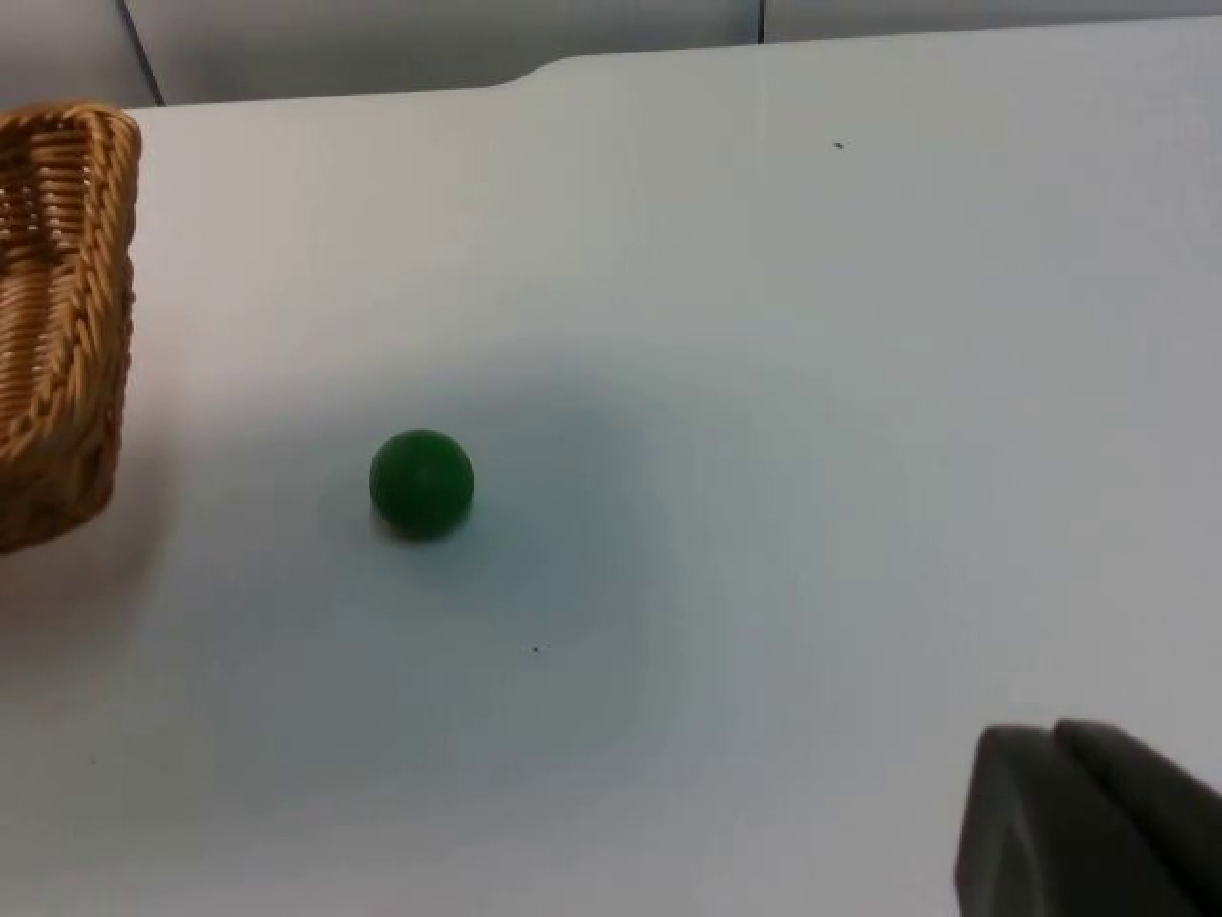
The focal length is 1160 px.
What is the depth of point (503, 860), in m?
0.40
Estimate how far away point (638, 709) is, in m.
0.43
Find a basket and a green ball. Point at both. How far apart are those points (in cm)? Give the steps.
Basket: at (69, 157), depth ~ 48.4 cm
Green ball: at (422, 478), depth ~ 47.0 cm
Gap across the image ~ 19.8 cm
Depth gap = 48.4 - 47.0 = 1.4 cm
Distance = sqrt(gap across the image**2 + depth gap**2) = sqrt(19.8**2 + 1.4**2) = 19.8 cm
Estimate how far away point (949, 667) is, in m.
0.44
